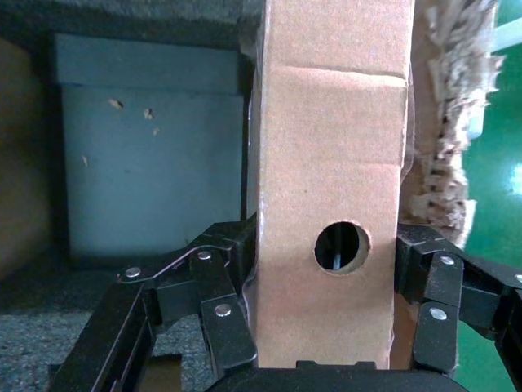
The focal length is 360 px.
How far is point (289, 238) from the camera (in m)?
0.126
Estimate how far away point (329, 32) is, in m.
0.122
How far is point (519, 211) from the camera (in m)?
0.420
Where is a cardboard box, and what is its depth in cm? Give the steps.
Location: (329, 106)
Edges: (259, 179), (399, 186)
Apparent size = sqrt((399 - 259)^2 + (186 - 179)^2) = 140 px
Real size ≈ 5.1 cm
Distance = focal length * real size / apparent size = 360 * 5.1 / 140 = 13.1 cm
